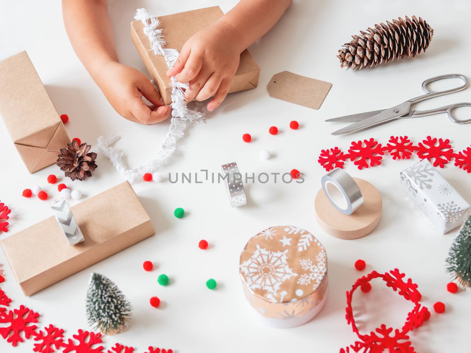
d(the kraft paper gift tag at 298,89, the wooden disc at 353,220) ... 19.6 centimeters.
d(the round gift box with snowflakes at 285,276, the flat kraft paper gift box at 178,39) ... 33.6 centimeters.
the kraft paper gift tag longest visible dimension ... 7.1 centimeters.
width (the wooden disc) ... 6.8 centimeters.
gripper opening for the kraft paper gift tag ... 3.4 centimeters.
